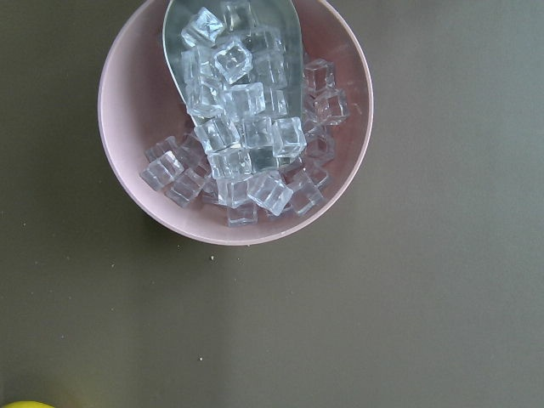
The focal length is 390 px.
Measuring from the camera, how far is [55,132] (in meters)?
0.386

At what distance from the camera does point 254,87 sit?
0.917ft

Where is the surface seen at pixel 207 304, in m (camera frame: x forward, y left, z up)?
(0.383, 0.064, -0.099)

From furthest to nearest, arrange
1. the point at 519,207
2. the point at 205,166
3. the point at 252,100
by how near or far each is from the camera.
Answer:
the point at 519,207 → the point at 205,166 → the point at 252,100

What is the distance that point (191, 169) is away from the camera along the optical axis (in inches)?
12.94

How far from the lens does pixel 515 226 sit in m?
0.371

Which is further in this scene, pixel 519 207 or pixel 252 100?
pixel 519 207

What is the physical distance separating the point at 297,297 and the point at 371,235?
0.307 feet

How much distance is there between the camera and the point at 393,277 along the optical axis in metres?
0.376

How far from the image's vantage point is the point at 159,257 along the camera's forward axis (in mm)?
384

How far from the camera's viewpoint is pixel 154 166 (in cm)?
31.3

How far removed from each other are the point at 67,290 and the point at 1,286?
0.068m

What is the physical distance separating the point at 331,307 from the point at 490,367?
0.534 ft

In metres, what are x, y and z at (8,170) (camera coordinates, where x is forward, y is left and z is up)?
(0.388, 0.261, 0.032)

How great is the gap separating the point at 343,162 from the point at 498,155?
0.556 ft

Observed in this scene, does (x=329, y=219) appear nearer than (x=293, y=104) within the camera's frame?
No

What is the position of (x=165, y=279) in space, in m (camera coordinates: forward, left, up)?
(0.384, 0.105, -0.075)

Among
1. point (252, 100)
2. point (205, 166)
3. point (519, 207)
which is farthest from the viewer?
point (519, 207)

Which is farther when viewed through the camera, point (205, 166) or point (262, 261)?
point (262, 261)

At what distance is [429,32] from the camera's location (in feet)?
1.219

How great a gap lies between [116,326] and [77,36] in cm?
28.7

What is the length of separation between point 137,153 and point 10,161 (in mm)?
162

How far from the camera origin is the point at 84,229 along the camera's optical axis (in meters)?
0.386
